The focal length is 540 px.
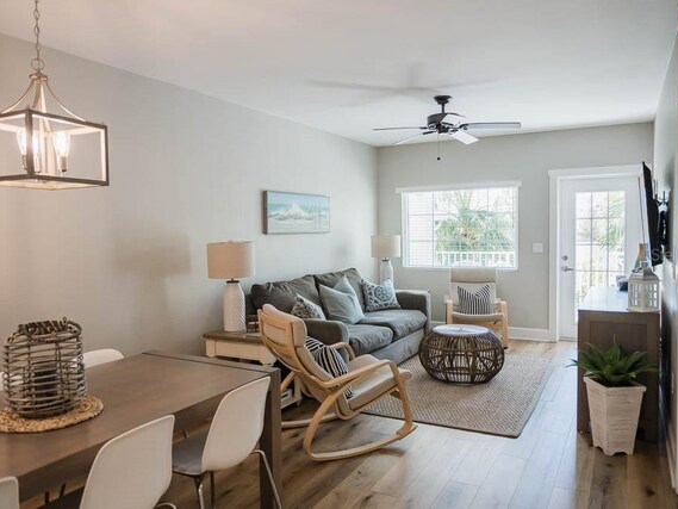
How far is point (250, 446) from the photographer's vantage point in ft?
7.23

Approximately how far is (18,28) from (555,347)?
579 centimetres

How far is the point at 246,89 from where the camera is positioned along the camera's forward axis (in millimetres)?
4336

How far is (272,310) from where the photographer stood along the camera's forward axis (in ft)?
10.8

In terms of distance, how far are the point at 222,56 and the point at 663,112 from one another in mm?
3485

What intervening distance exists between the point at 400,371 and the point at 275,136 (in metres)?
2.78

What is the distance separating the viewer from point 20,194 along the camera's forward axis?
10.4ft

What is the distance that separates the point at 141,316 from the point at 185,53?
1846 mm

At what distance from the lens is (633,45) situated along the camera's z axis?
344 cm

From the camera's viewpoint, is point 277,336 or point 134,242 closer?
point 277,336

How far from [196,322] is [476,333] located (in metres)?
2.43

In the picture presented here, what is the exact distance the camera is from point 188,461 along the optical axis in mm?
2224

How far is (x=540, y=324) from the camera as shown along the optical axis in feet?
21.4

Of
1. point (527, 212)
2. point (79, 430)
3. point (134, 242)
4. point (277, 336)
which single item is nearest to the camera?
point (79, 430)

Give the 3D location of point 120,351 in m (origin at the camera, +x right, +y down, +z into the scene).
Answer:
(-1.52, 0.67, 3.76)

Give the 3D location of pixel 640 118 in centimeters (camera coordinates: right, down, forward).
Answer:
(322, -145, 572)

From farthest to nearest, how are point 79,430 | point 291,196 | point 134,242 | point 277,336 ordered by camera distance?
1. point 291,196
2. point 134,242
3. point 277,336
4. point 79,430

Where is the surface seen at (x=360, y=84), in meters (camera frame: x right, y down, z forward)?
(0.17, -1.33, 4.20)

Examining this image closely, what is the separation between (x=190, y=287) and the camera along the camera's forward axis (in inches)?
170

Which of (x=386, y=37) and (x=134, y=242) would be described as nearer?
(x=386, y=37)

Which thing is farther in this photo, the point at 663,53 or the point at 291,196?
the point at 291,196

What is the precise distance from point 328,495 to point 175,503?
0.79m

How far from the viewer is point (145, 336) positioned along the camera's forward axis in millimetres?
3932
